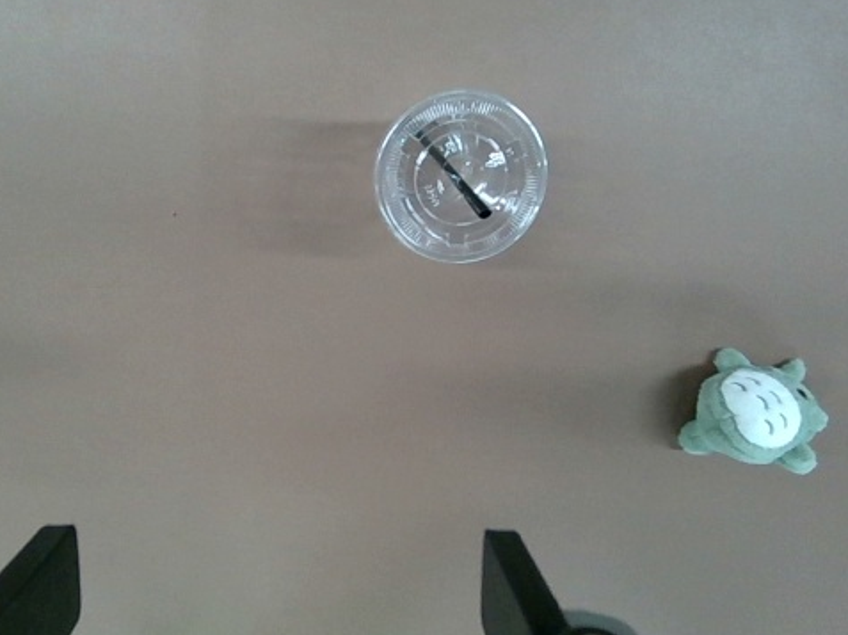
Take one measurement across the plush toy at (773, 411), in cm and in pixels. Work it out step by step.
True size ≈ 10.5 cm
Edge pixels: (699, 398), (826, 421)
Size in pixels = sqrt((826 - 699)^2 + (421 - 398)^2) = 129 px
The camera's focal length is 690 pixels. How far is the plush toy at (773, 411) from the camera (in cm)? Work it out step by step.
Depth = focal length * true size / size in pixels = 690 * 10.5 / 129 = 56.2 cm
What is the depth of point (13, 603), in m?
0.119
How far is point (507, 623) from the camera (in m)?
0.128
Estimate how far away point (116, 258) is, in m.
0.549
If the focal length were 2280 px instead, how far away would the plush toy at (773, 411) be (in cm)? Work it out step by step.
Depth = focal length * true size / size in pixels = 2280 * 10.5 / 129 = 185.6 cm
